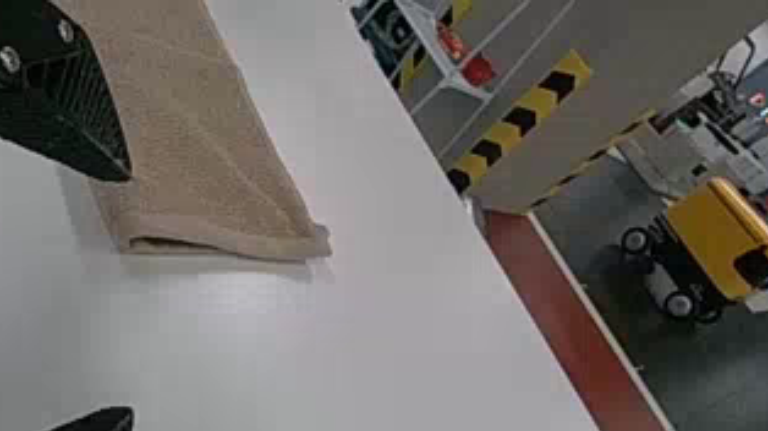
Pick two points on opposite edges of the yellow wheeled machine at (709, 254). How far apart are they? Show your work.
Physical span ~ 73.0 cm
Edge pixels: (679, 202), (736, 299)
Span in pixels = sqrt((736 - 679)**2 + (299 - 202)**2) = 113 px
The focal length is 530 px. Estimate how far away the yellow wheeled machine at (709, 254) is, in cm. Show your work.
Depth = focal length * physical span / span in pixels = 530 * 73.0 / 113 = 342.4 cm
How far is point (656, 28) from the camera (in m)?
2.035
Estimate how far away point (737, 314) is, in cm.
484.4
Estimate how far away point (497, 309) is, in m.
0.518
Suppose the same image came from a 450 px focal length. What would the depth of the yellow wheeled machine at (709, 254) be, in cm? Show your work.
Depth = focal length * physical span / span in pixels = 450 * 73.0 / 113 = 290.7 cm
